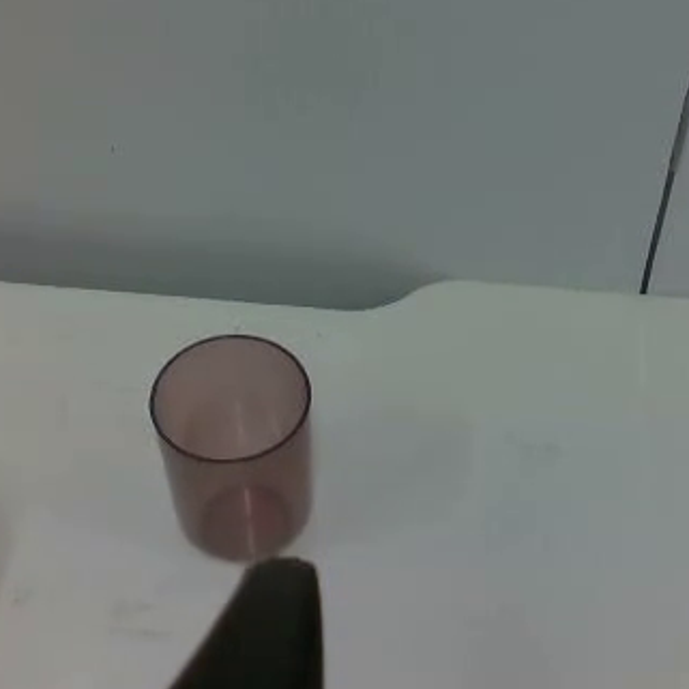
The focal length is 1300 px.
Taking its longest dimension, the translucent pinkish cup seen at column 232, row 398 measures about 107 mm.
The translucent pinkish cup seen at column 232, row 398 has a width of 62 mm.
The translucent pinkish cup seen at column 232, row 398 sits 606 mm from the camera.
